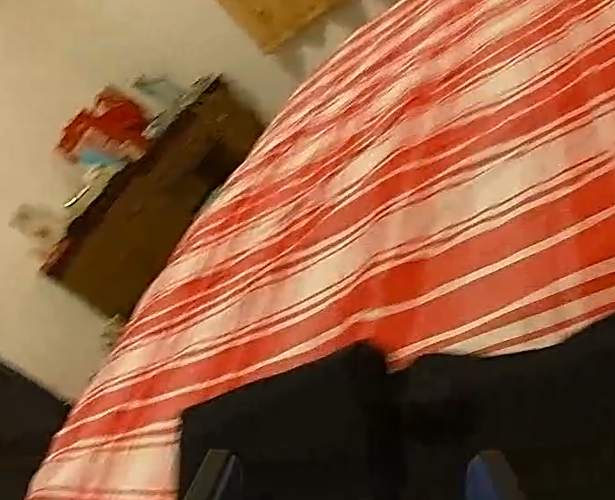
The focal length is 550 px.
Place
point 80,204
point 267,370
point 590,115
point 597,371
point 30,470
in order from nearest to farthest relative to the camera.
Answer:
point 597,371 < point 590,115 < point 267,370 < point 30,470 < point 80,204

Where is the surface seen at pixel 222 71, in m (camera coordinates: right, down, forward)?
(-0.449, -0.936, 2.734)

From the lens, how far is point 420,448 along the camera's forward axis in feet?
0.682

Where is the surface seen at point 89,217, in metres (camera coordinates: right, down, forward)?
(-0.852, -0.145, 2.023)

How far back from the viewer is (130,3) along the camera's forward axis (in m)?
2.618

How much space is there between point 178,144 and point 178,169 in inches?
5.35

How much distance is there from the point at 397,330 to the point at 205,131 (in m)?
2.340

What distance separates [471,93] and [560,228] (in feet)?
0.858

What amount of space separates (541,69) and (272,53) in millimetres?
2342

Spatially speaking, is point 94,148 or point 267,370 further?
point 94,148

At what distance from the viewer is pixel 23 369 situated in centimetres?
206.8

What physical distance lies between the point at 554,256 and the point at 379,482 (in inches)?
5.28

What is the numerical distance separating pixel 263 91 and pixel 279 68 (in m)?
0.172

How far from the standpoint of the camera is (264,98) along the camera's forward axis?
2.757 metres

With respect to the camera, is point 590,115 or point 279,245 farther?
point 279,245

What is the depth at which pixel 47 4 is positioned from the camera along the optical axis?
2.762 metres

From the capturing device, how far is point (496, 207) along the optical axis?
316 mm

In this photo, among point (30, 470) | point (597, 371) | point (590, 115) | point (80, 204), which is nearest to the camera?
point (597, 371)

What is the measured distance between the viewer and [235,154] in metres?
2.581

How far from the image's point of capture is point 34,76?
262.9 cm

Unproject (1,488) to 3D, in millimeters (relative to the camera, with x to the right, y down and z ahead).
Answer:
(-1147, 823, 1641)

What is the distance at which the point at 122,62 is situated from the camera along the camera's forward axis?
9.443 feet
